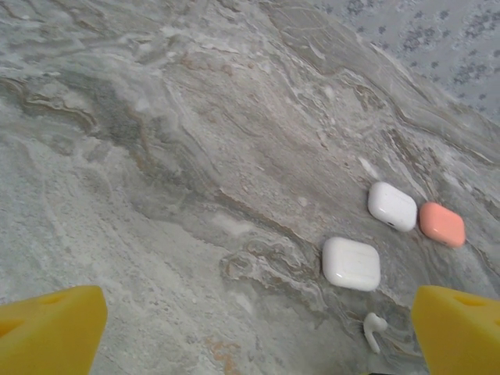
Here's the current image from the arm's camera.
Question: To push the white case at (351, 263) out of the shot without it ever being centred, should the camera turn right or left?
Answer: left

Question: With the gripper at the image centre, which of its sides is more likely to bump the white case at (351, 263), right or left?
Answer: right

